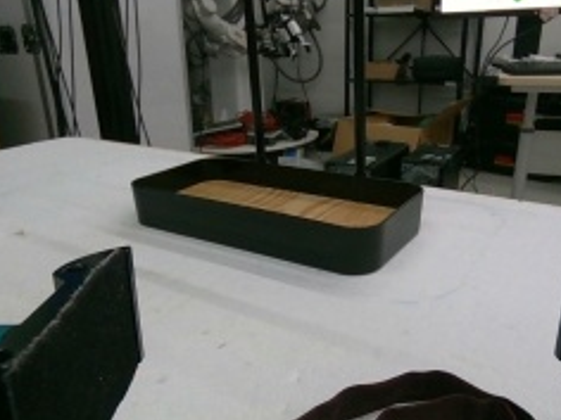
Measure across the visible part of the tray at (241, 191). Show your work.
True size ≈ 19.7 cm
Opposite edges: (134, 195), (415, 233)
Size in pixels = √((415 − 134)² + (233 − 195)²) = 284 px
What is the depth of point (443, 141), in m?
2.73
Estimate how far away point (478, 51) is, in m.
2.88
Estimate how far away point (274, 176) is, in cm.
42.1
